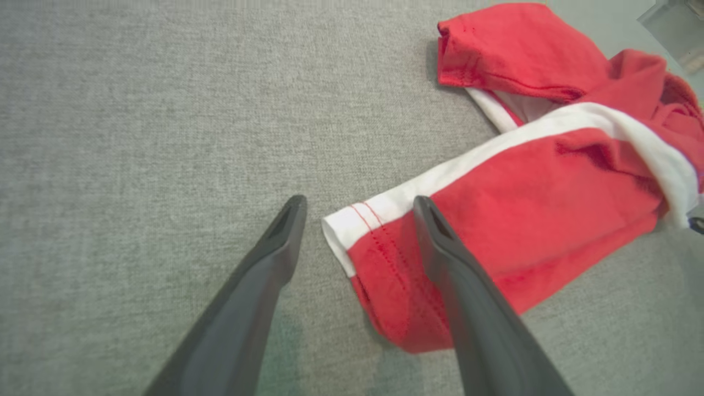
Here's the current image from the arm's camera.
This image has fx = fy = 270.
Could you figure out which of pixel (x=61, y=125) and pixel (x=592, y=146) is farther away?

pixel (x=592, y=146)

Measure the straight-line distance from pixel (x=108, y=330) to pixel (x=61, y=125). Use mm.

71

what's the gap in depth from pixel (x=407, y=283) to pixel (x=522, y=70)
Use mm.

34

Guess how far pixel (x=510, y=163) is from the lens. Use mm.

113

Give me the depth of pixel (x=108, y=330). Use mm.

74

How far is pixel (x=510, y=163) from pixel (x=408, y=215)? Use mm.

50

